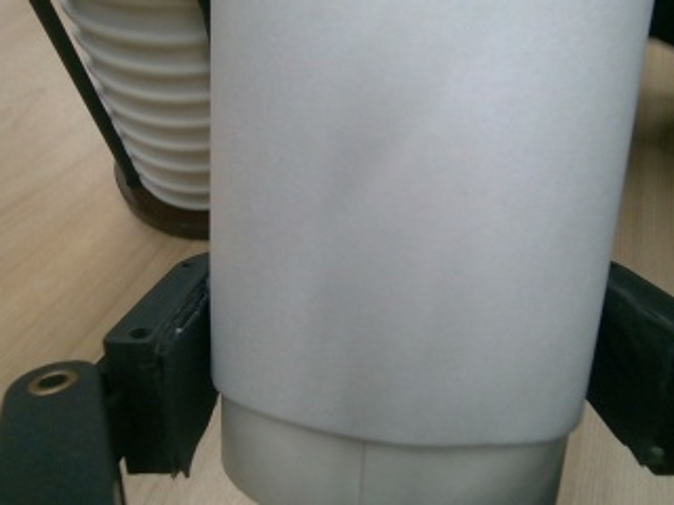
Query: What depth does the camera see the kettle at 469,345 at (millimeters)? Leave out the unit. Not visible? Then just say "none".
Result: none
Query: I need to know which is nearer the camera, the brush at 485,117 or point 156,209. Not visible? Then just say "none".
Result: none
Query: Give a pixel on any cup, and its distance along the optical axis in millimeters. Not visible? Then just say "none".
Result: 424,211, 56 mm
